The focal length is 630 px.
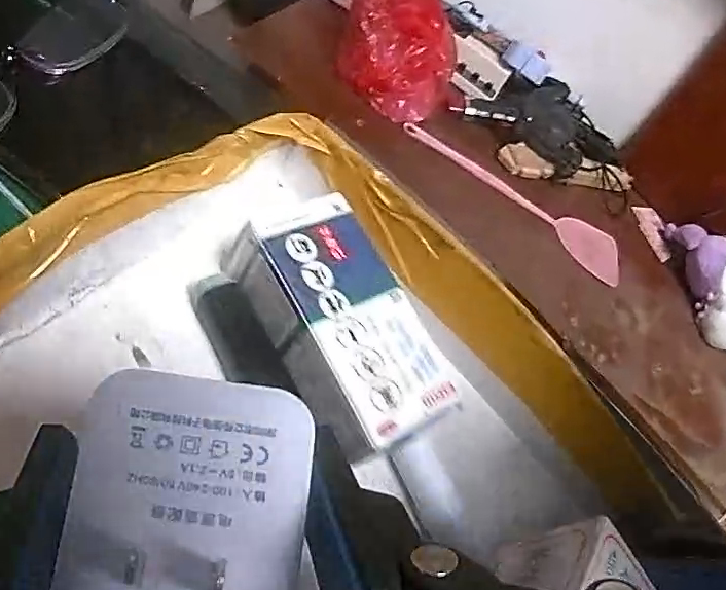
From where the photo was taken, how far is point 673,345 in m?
1.007

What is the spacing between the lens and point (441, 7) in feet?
3.141

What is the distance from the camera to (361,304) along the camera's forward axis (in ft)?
0.605

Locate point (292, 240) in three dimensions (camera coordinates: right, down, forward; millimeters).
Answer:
(-20, -16, 184)

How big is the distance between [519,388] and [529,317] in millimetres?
29

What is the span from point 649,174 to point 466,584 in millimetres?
1243

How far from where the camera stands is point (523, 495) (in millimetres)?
216

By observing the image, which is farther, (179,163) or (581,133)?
(581,133)

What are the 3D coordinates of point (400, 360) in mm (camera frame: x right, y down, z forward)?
(11, 18, 182)

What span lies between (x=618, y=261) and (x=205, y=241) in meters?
0.981

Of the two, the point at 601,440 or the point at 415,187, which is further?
the point at 415,187

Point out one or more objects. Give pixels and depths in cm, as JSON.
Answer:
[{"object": "yellow-taped foam tray", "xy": [193, 178], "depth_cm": 18.7}, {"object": "white charger", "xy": [183, 522], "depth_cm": 9.4}]

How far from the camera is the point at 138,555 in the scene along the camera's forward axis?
90mm

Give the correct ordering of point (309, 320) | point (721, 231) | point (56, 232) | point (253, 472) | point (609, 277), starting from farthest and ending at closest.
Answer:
1. point (721, 231)
2. point (609, 277)
3. point (309, 320)
4. point (56, 232)
5. point (253, 472)

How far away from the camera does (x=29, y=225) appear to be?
14.1 centimetres

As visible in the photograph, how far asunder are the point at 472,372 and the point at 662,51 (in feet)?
3.489

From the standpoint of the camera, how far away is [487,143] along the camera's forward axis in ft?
3.365

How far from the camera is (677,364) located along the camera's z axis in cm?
99.1
